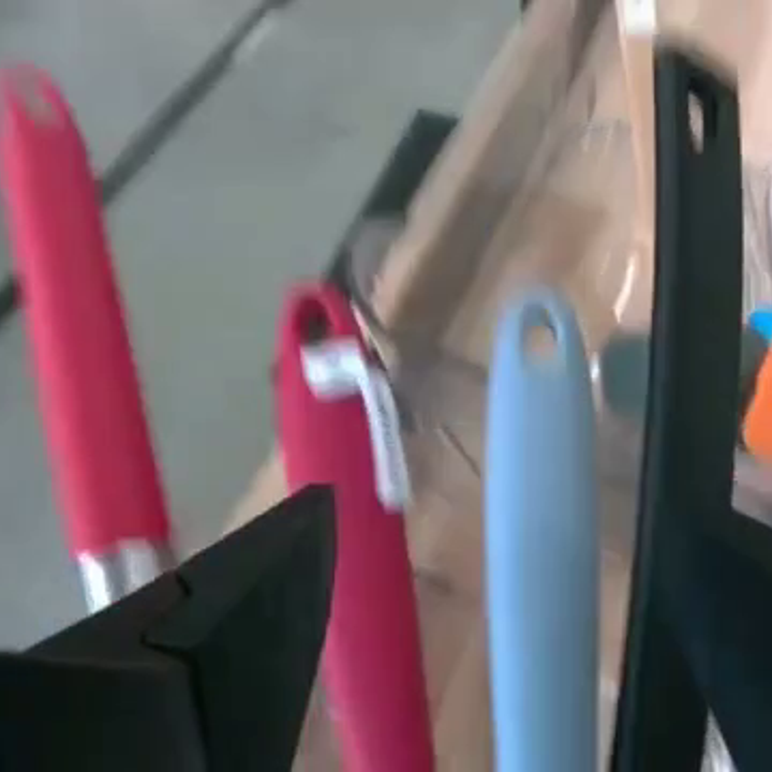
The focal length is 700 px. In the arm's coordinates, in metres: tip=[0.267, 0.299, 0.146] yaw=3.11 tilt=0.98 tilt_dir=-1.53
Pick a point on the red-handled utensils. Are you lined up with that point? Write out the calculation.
Red-handled utensils: at (65, 365)
Spot straight below the gripper: (502, 549)
Gap right in the picture: about -0.097 m
Gap up in the picture: about 0.049 m
Picture right, in the arm's axes = (cos(yaw), sin(yaw)) = (cos(3.11), sin(3.11)) = (-1.000, 0.032)
Picture up, in the arm's axes = (-sin(yaw), cos(yaw)) = (-0.032, -1.000)
Move = gap right * picture right + gap up * picture up = -0.097 * (-1.000, 0.032) + 0.049 * (-0.032, -1.000) = (0.095, -0.052) m
New position = tip + move = (0.267, 0.299) + (0.095, -0.052) = (0.362, 0.247) m
Distance to move = sqrt(0.095^2 + (-0.052)^2) = 0.108 m
Lined up (within 0.02 m)? 0.108 >= 0.02, so no
